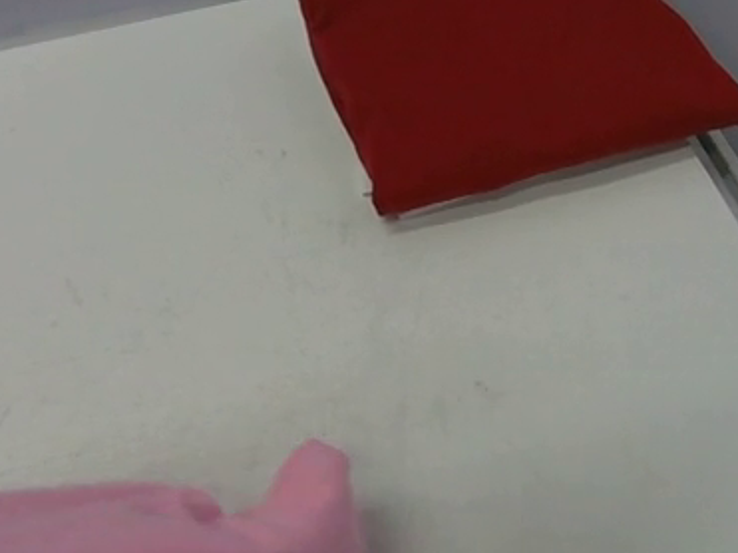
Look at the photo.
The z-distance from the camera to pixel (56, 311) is 440 millimetres.
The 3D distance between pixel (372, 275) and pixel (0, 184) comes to 239 millimetres.
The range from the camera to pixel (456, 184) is 434 millimetres.
